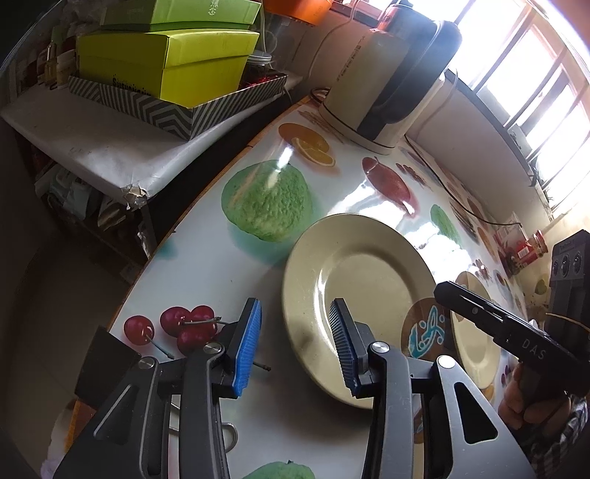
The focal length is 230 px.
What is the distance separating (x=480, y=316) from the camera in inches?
4.65

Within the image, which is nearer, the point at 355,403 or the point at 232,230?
the point at 355,403

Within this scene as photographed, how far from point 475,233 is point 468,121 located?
0.298 metres

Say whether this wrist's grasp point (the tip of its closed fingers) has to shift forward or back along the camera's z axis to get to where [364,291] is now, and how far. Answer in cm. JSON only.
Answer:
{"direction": "forward", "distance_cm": 2.9}

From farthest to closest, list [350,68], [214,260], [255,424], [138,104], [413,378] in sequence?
[350,68], [138,104], [214,260], [255,424], [413,378]

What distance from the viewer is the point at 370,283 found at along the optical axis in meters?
0.164

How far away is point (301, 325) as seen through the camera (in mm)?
122

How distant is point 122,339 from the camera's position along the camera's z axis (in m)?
0.093

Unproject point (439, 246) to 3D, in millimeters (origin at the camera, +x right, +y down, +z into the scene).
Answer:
(191, -2, 253)

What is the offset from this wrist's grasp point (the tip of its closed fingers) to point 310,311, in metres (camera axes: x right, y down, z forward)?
(0.010, 0.003, -0.001)

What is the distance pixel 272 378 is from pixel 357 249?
0.112m

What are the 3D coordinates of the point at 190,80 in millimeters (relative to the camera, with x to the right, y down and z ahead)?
(-106, -173, 169)

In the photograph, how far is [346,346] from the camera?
0.278 ft

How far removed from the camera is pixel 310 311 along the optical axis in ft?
0.427

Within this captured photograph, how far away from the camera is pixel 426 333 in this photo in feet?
0.504

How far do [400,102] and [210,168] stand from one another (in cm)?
21.8

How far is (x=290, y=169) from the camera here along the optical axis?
20.8cm

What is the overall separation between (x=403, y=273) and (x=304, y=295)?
0.100m

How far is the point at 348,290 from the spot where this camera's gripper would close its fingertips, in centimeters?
4.6

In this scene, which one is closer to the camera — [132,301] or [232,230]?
[132,301]

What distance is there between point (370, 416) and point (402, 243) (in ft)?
0.472

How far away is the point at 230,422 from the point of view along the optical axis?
9.3 centimetres

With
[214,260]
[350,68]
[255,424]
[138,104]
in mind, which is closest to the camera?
[255,424]

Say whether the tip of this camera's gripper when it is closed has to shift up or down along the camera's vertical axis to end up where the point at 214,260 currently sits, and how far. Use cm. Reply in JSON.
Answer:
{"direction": "up", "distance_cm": 2.7}

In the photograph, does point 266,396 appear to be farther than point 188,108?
No

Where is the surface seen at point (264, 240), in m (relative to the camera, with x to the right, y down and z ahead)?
(-0.020, -0.006, 0.159)

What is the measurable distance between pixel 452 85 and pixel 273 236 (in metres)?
0.562
